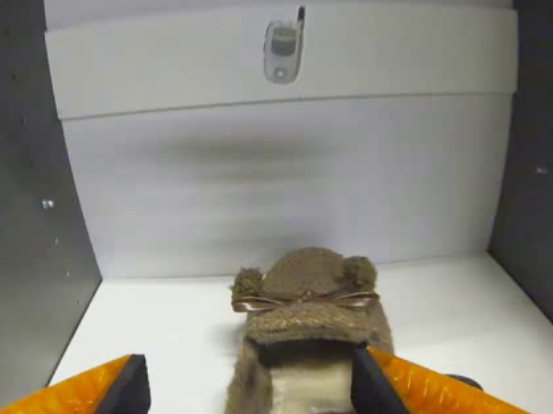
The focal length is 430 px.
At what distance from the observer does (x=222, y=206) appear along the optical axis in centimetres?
33.1

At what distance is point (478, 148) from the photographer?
31.5cm

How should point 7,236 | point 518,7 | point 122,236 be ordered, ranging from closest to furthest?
point 7,236, point 518,7, point 122,236

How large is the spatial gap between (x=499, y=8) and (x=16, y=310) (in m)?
0.401

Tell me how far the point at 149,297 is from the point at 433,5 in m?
0.338

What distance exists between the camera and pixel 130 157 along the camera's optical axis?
1.004ft

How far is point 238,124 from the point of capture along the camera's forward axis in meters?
0.298

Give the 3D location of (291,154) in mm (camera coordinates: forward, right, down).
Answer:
(312, 11, -43)

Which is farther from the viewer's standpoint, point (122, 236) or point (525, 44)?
point (122, 236)

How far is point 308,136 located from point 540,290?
22.7 cm

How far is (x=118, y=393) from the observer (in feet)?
0.374

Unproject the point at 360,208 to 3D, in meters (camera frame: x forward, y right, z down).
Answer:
(0.338, 0.067, 0.002)

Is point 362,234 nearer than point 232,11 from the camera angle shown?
No

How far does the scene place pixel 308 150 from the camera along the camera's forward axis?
1.021ft

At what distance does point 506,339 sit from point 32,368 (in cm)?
31.0

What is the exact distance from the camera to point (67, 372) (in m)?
0.249

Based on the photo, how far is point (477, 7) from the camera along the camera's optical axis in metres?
0.260

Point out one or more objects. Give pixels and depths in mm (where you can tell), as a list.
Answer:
- white back wall [281, 177]: 320 mm
- horizontal strip [400, 52]: 277 mm
- brown fuzzy slipper [305, 309]
